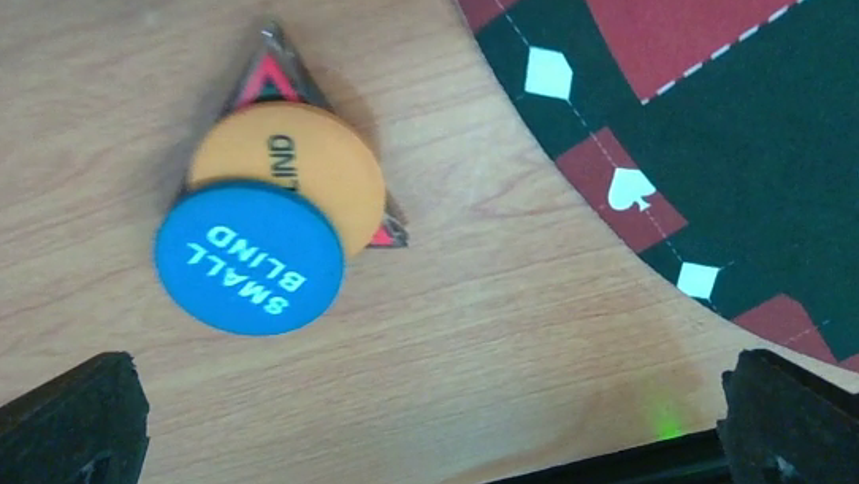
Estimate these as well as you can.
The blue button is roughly 4.8 centimeters across.
